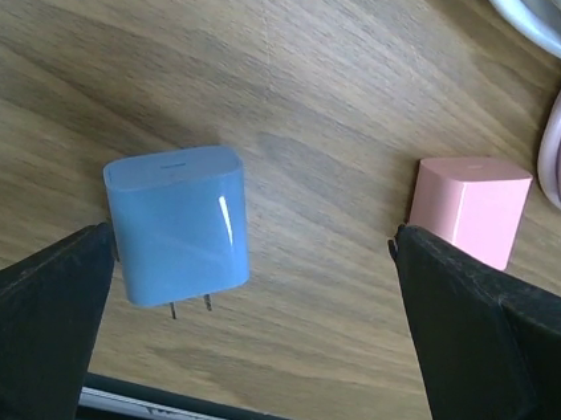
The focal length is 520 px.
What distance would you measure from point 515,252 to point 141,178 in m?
0.191

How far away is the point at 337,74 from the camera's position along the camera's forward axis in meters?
0.185

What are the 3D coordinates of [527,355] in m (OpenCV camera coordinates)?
(0.037, 0.022, 0.078)

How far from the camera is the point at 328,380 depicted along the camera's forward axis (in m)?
0.247

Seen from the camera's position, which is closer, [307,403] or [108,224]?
[108,224]

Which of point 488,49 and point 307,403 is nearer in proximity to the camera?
point 488,49

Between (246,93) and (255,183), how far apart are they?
0.034 m

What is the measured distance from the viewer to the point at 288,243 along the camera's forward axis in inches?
8.16

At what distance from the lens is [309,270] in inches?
8.52

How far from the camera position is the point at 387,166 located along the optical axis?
20.9cm

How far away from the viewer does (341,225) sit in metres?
0.213

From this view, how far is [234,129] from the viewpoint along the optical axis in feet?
0.590

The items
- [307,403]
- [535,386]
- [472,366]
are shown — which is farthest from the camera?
[307,403]

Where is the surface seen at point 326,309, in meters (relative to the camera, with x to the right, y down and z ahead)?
(0.020, 0.043, 0.229)

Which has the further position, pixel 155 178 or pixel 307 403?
pixel 307 403

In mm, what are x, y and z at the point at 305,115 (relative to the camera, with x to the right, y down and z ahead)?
(9, -34, 187)

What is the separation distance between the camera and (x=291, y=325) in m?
0.225

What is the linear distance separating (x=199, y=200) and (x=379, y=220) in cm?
9.4

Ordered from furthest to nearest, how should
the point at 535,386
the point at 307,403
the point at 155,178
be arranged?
the point at 307,403 > the point at 155,178 > the point at 535,386

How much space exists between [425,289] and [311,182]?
8.0 centimetres

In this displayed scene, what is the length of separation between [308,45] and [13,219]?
113 mm

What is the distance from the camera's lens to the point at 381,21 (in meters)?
0.182

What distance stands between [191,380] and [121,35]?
0.140 m
